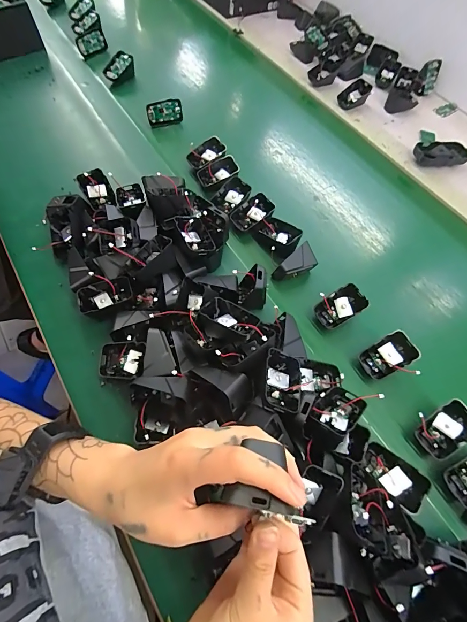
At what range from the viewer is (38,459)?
27.0 cm

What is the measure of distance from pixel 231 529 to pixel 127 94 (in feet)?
2.676

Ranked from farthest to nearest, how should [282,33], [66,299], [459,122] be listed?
[282,33]
[459,122]
[66,299]

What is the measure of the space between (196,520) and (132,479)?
52 millimetres

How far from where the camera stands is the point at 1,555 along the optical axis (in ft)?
0.696

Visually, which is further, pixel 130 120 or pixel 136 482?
pixel 130 120

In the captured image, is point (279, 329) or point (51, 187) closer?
point (279, 329)

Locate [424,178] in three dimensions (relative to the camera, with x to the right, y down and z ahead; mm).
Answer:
(377, -263, 640)

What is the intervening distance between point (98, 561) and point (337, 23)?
1254 mm

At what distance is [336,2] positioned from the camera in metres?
0.894

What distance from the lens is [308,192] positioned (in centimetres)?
60.5

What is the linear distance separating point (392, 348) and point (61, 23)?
109.6cm

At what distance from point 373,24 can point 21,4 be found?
2.746 feet

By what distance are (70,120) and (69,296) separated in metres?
0.410

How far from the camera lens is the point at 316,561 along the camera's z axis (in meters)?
0.301

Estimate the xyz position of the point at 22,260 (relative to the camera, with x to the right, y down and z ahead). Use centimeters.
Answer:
(-32.4, -7.9, 49.4)

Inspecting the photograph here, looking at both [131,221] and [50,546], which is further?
[131,221]

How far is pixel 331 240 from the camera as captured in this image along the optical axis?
1.822ft

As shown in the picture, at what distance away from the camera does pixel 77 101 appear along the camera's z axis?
0.668 meters

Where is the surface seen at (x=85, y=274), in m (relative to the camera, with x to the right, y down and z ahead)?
(-0.201, -0.050, 0.438)

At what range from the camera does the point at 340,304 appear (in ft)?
1.540

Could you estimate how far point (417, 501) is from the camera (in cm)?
34.6

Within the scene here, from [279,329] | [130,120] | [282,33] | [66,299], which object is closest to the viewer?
[279,329]
